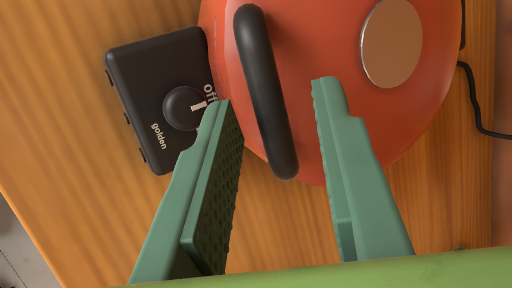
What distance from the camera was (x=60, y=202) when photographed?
0.675 ft

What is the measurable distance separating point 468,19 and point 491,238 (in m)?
0.352

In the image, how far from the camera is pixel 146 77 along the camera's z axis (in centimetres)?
17.9

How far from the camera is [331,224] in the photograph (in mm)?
327

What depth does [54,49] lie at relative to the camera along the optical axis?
0.186 m

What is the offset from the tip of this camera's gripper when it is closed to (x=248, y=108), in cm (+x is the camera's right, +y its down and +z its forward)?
(-1.3, 0.1, 3.3)

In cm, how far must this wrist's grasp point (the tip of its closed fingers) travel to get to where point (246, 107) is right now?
3.6

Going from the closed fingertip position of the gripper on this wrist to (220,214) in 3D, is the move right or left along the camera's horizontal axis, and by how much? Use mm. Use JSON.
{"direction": "left", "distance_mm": 20}

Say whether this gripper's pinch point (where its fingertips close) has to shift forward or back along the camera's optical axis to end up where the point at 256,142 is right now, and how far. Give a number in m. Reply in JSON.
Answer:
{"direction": "forward", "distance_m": 0.044}

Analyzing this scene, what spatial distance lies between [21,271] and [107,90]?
1.104m

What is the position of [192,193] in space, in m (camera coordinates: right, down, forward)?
(-0.017, 0.014, 0.088)

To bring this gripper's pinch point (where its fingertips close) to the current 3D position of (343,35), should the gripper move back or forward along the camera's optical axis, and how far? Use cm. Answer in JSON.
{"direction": "forward", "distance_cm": 3.1}

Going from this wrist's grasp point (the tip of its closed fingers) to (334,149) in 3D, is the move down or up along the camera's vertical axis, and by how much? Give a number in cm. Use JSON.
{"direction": "down", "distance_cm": 2.3}

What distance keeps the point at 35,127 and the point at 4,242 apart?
103.4 cm

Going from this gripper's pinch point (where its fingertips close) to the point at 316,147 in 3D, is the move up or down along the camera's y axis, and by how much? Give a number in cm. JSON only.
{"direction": "down", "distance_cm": 2.3}

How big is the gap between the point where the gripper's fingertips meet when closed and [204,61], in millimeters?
69

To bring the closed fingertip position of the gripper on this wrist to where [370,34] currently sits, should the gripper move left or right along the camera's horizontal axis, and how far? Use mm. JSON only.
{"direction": "right", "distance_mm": 55}

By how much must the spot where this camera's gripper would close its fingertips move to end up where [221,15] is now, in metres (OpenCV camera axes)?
(-0.027, -0.046, 0.023)

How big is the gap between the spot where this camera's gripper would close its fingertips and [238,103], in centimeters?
3.8

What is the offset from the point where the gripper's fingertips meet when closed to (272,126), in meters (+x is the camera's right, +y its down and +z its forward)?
(-0.002, 0.014, -0.009)
